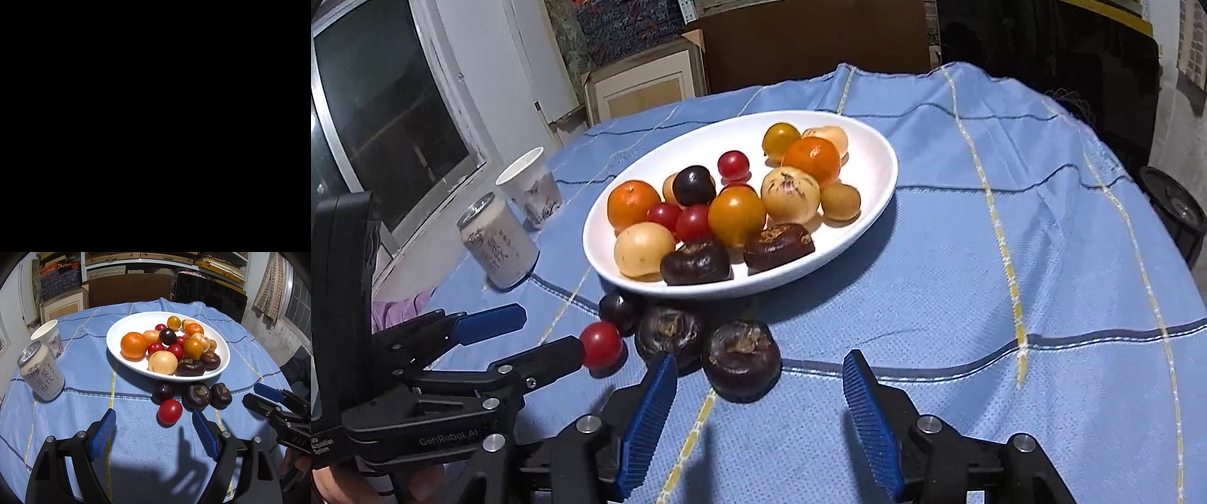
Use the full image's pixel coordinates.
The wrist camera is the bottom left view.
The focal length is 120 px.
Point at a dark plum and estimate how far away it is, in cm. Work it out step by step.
Location: (163, 392)
Edges: (158, 403), (168, 383)
Apparent size = √((168 − 158)² + (403 − 383)²) = 22 px
True size ≈ 3.0 cm
Depth = focal length × true size / apparent size = 120 × 3.0 / 22 = 16.4 cm
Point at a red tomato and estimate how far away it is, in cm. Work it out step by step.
Location: (170, 411)
Edges: (165, 424), (175, 400)
Apparent size = √((175 − 165)² + (424 − 400)²) = 26 px
True size ≈ 3.1 cm
Depth = focal length × true size / apparent size = 120 × 3.1 / 26 = 14.3 cm
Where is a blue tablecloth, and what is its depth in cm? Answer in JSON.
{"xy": [78, 407], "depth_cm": 15.0}
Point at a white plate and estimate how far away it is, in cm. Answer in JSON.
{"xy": [124, 329], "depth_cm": 25.4}
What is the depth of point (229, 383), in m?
0.200
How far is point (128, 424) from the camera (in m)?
0.144
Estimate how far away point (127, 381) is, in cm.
18.2
